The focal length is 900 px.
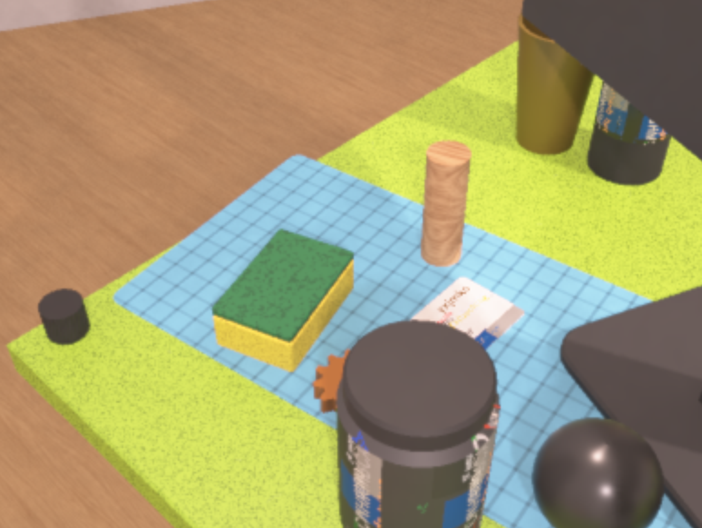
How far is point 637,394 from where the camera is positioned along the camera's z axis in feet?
1.80

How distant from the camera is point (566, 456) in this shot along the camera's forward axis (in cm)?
45.6

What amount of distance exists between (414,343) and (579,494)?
0.11 m

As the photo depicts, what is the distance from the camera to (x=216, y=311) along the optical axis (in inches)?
22.49

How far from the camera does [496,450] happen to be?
1.743 feet

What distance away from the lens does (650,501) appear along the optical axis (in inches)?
17.67

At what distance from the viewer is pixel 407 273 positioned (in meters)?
0.65

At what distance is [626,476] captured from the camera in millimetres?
444

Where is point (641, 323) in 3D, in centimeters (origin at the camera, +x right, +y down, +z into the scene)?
(19.0, 3.9, 59.4)

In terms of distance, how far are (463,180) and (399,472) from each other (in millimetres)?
253

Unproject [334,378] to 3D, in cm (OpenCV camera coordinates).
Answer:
(-1.0, 7.1, 55.8)

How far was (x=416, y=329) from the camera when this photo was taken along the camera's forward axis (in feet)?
1.44
